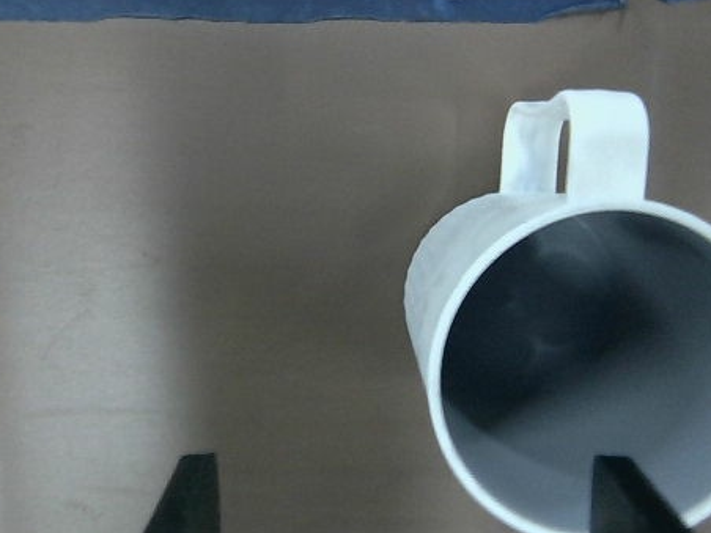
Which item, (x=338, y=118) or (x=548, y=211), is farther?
(x=338, y=118)

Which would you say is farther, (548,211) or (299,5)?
(299,5)

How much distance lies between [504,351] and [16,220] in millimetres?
177

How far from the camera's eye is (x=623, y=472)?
144mm

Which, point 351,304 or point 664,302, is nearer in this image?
point 664,302

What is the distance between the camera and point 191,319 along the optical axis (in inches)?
10.19

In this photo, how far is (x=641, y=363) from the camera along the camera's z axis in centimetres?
23.0

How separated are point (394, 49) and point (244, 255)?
8.7cm

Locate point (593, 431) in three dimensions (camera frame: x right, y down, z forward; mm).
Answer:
(73, 50, 226)

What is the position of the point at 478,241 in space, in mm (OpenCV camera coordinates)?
(29, -6, 172)

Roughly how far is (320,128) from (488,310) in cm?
8.5

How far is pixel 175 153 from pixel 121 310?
60mm

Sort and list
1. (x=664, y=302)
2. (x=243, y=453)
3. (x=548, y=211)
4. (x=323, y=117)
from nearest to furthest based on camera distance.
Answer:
(x=548, y=211) → (x=664, y=302) → (x=323, y=117) → (x=243, y=453)

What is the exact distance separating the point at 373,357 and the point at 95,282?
103 millimetres

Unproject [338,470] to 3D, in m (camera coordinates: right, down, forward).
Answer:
(-0.006, 0.075, 0.270)

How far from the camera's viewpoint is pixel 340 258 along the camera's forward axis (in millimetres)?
255

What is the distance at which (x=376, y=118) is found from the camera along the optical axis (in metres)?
0.247

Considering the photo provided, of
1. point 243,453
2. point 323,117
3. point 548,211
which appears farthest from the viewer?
point 243,453

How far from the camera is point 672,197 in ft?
0.830

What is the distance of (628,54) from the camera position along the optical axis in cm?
24.4

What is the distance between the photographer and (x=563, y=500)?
19.1 cm

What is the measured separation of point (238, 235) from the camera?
253mm

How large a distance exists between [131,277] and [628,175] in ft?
0.554
